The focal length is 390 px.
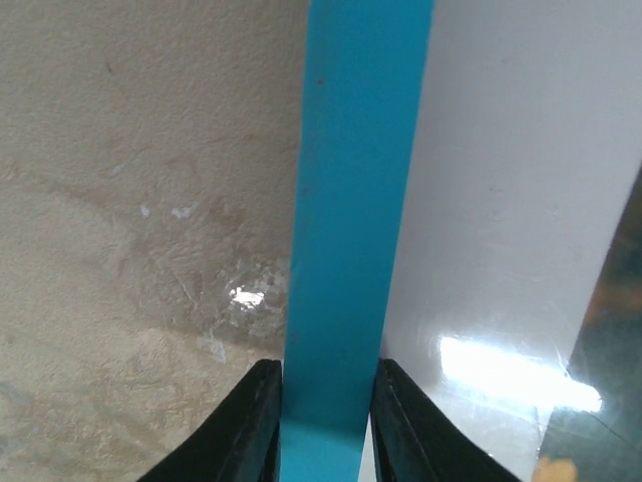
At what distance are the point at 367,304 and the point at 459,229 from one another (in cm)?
3.1

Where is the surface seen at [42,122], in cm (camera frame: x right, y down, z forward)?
(-6.7, -2.9, 9.2)

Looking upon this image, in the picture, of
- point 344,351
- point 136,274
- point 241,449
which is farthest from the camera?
point 136,274

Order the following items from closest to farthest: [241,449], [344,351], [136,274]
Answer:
[241,449], [344,351], [136,274]

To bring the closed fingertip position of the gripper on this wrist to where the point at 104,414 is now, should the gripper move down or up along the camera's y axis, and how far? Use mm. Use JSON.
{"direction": "down", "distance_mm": 20}

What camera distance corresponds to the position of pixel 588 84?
79mm

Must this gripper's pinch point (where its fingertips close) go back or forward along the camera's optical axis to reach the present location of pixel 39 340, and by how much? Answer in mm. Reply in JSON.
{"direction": "forward", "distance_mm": 19}

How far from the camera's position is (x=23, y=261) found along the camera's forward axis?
106 millimetres

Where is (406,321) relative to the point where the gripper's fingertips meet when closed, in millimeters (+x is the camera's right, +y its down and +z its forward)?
(20, -14, 4)

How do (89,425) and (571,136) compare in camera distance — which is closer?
(571,136)

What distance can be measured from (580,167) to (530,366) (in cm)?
5.1

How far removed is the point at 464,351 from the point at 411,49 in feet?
0.240

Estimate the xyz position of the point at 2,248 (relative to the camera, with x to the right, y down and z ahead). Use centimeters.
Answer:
(-8.7, 0.2, 10.5)

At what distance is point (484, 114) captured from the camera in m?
0.083

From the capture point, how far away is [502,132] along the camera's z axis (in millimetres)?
83

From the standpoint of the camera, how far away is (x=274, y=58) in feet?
0.272

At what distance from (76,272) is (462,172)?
0.102 m

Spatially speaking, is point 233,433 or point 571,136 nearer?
point 233,433

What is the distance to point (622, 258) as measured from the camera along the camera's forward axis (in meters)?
0.089

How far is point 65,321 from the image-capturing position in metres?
0.111

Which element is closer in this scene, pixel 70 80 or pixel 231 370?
pixel 70 80

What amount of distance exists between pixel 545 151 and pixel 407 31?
41 millimetres

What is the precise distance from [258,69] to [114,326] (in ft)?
0.262

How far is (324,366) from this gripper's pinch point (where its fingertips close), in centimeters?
1.4

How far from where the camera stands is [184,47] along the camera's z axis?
0.275 ft

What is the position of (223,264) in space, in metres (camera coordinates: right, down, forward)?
(-0.025, 0.006, 0.100)

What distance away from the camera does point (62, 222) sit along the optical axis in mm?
100
